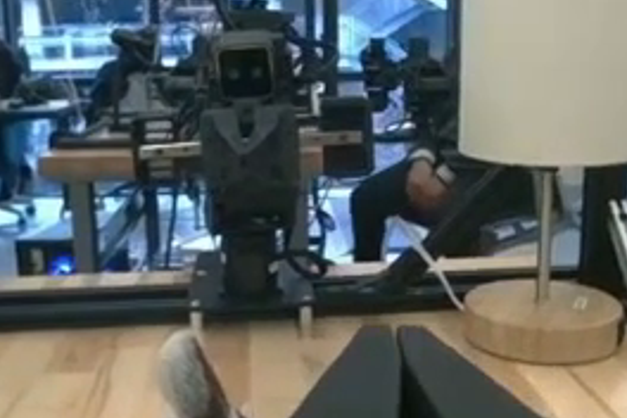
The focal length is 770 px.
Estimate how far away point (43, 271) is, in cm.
263.6
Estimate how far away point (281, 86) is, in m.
0.616
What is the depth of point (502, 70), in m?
0.624
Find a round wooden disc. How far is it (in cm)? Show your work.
Position in the image: (556, 331)
Edges: (464, 323), (621, 323)
Size in the image = 621 - 464 = 157 px
Physical size: about 13.6 cm
Depth = focal length * physical size / size in the image = 770 * 13.6 / 157 = 66.7 cm
